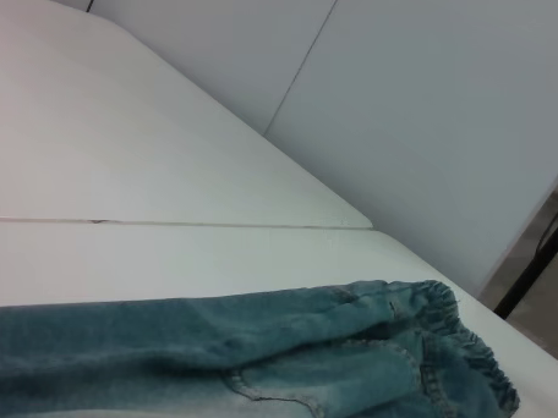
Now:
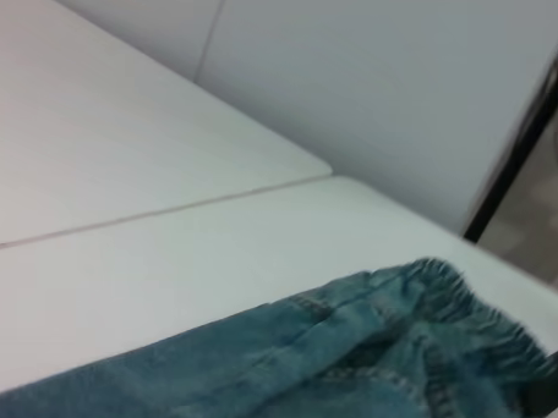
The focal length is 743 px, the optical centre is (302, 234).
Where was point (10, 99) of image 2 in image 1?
[120, 125]
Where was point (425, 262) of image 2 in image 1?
[432, 283]
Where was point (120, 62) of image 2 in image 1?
[205, 114]
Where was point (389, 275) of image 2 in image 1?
[403, 285]
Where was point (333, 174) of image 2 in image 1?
[372, 228]
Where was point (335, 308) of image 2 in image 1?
[359, 296]
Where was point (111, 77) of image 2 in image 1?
[198, 124]
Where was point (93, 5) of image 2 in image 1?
[188, 66]
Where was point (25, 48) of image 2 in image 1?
[132, 90]
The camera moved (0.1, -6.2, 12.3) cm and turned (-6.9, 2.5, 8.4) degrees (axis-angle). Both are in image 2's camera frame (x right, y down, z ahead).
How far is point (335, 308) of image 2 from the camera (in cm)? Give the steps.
Same point in image 1: (359, 296)
Lens distortion: small
With the camera's turn undone = (359, 296) rotated by (6.9, -2.5, -8.4) degrees = (328, 200)
Shift in y = 200 - 308 = -108 px
Pixels from centre = 200 - 234 = -34 px
Depth = (focal length × move down - pixels from centre × move ahead) / shift = (743 × (-6.2) - (-34) × 12.3) / (-108) = (-4606.6 - (-418.2)) / (-108) = -4188.4 / (-108) = 38.8 cm
